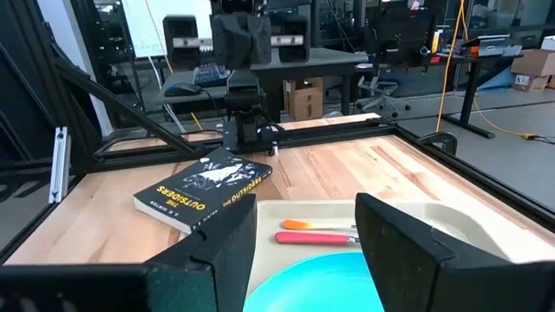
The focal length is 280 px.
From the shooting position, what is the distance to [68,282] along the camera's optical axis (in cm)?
3.4

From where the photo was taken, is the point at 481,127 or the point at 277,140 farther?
the point at 481,127

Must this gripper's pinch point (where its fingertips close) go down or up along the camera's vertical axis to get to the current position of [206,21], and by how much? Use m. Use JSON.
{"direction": "up", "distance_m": 0.191}

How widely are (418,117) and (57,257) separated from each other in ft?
11.728

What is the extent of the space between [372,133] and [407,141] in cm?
8.5

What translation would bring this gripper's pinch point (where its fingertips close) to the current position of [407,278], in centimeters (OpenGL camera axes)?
(2.1, -1.2, 3.9)

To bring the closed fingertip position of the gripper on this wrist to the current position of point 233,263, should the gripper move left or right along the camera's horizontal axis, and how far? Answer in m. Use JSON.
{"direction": "left", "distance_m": 0.023}

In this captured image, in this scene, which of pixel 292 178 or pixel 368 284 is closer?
pixel 368 284

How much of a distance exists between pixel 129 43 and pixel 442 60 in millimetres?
3004

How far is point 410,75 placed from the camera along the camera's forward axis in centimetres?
361.2

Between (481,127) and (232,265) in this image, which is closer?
(232,265)

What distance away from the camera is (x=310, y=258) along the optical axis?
29.9 cm

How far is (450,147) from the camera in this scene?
60.7cm

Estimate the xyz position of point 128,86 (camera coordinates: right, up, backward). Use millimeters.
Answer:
(-1885, 862, -3396)

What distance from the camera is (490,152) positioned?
2.484 metres

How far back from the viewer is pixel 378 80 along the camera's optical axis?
3.525 meters

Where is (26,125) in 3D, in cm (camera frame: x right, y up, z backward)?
(-207.3, 25.5, -223.7)

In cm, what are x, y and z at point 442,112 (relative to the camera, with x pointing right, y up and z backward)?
(194.3, 54.5, -340.1)

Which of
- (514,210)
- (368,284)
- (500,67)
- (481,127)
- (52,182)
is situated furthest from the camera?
(500,67)

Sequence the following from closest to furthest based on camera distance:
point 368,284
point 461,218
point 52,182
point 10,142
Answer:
point 368,284
point 461,218
point 52,182
point 10,142

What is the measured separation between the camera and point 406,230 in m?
0.074

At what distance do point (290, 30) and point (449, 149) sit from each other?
445mm

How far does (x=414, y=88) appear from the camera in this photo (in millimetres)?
3711

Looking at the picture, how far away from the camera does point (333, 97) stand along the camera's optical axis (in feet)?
11.811

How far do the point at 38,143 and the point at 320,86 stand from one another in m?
2.804

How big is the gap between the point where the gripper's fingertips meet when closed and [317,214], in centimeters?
32.4

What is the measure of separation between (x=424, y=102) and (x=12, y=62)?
4.313m
